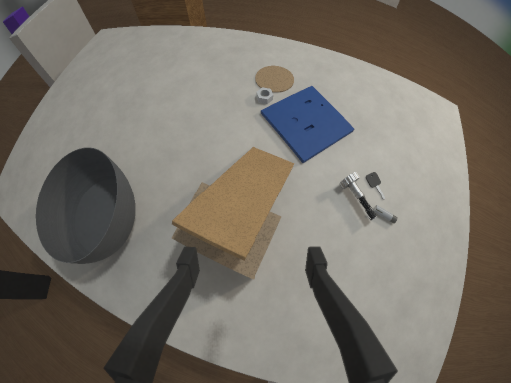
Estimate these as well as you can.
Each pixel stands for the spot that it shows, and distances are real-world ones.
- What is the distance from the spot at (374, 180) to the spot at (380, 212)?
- 6.9 centimeters.
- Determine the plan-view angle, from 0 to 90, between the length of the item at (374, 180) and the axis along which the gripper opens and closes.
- 68°.
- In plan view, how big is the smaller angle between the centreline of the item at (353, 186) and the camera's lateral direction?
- 62°.
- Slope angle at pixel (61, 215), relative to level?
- 73°.
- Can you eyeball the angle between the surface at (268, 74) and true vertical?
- 90°.
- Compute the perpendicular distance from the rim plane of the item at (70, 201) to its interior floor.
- 9.9 centimeters.
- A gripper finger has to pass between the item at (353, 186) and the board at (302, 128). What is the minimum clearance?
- 7.2 centimeters.
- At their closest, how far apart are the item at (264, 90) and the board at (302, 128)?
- 1.3 centimeters.
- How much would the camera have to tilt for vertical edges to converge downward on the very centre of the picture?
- 19°.
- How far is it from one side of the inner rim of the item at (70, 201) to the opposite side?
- 20.0 centimeters.
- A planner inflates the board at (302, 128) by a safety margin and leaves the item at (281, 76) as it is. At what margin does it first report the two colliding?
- 2.4 centimeters.
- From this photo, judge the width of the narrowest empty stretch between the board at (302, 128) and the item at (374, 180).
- 9.0 centimeters.
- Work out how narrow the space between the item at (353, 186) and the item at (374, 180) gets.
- 2.9 centimeters.
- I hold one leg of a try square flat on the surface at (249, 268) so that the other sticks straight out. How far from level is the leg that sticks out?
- 90°.
